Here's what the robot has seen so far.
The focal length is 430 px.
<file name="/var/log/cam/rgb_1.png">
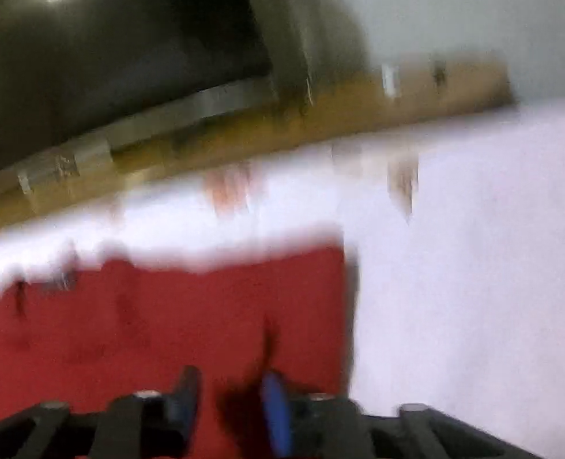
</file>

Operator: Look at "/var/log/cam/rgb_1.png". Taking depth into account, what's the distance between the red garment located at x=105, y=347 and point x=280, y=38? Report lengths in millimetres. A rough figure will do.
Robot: ~820 mm
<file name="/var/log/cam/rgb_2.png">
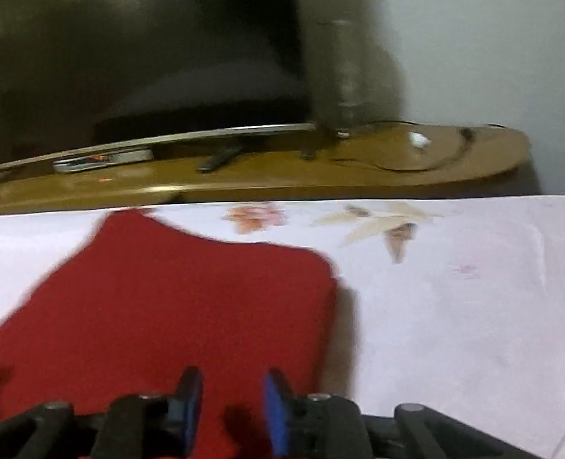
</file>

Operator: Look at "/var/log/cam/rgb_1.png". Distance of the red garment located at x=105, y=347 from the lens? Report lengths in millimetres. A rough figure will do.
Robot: ~214 mm
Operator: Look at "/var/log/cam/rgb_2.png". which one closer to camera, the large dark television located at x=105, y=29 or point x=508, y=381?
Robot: point x=508, y=381
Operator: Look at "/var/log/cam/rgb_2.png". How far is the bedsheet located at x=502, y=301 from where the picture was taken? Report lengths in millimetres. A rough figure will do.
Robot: ~284 mm
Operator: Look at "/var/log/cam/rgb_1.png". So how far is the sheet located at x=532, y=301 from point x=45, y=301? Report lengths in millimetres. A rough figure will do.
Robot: ~337 mm
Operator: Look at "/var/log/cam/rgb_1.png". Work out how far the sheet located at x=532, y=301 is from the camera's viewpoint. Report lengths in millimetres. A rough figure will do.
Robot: ~198 mm
